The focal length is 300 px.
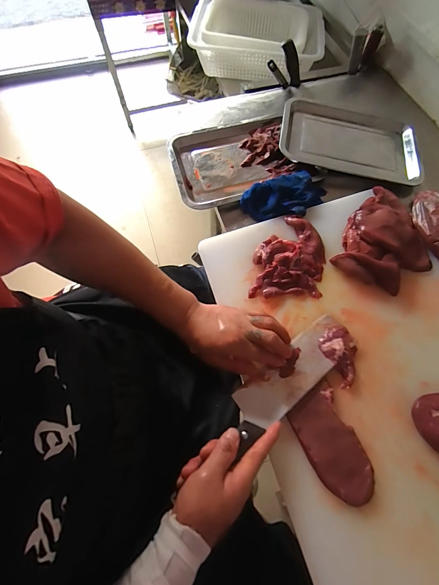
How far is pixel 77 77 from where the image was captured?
5.825 feet

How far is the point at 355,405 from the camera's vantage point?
438mm

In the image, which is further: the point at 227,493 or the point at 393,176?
the point at 393,176

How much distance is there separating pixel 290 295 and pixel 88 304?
1.064 feet

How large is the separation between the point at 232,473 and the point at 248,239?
0.343 m

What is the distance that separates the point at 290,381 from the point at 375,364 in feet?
0.442

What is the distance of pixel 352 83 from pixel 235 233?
1.893 feet

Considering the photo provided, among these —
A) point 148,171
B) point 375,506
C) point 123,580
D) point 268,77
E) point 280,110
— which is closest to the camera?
point 123,580

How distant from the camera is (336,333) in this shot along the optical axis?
468mm

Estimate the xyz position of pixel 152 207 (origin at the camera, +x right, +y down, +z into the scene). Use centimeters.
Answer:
(-34.1, -44.8, 152.6)

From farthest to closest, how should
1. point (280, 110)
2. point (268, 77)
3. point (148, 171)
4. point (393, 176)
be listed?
1. point (148, 171)
2. point (268, 77)
3. point (280, 110)
4. point (393, 176)

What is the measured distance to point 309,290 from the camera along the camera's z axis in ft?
1.631

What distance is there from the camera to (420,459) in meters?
0.414

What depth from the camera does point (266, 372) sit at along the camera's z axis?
456 millimetres

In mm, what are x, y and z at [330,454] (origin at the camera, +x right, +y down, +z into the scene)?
(146, 203, 413)

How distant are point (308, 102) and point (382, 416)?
64.8cm

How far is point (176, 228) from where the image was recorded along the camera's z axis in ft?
4.854

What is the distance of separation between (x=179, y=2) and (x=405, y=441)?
1.557 m

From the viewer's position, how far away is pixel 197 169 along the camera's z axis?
23.71 inches

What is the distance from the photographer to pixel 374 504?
1.339 ft

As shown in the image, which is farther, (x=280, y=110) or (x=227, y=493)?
(x=280, y=110)

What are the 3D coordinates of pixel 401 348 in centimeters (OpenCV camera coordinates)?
(28.2, 8.3, 46.3)

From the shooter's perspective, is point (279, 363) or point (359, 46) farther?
point (359, 46)
